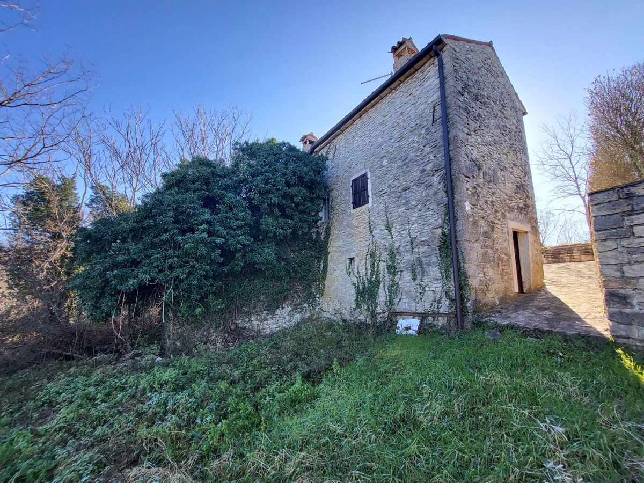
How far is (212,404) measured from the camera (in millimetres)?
3473

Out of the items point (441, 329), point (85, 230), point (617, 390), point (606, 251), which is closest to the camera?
point (617, 390)

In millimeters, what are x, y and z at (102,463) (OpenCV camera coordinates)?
(-2283, 2311, 2553)

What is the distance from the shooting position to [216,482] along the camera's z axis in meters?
2.22

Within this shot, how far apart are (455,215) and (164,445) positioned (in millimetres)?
6303

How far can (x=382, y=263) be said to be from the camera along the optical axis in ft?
24.3

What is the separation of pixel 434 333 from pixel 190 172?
8399 millimetres

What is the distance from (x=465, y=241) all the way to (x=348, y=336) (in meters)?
3.59

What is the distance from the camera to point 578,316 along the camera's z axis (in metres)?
4.50

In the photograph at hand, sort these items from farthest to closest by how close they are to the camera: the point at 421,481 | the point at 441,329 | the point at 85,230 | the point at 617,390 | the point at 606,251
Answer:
the point at 85,230 → the point at 441,329 → the point at 606,251 → the point at 617,390 → the point at 421,481

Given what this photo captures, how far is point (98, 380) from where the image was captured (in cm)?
455

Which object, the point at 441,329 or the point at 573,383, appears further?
the point at 441,329

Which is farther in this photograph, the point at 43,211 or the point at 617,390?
the point at 43,211

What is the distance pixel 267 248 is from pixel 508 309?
6775 millimetres

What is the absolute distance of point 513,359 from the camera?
3326 mm

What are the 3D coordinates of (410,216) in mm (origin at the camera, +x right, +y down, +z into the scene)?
(2407, -695, 6699)

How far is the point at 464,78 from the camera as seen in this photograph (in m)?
6.44

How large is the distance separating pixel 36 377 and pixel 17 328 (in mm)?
2250

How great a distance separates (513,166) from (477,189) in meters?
2.59

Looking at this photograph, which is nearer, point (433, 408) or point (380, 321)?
point (433, 408)

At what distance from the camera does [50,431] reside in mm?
3061

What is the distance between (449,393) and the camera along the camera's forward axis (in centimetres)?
282

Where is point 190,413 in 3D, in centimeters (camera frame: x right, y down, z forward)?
(-179, 235, 336)
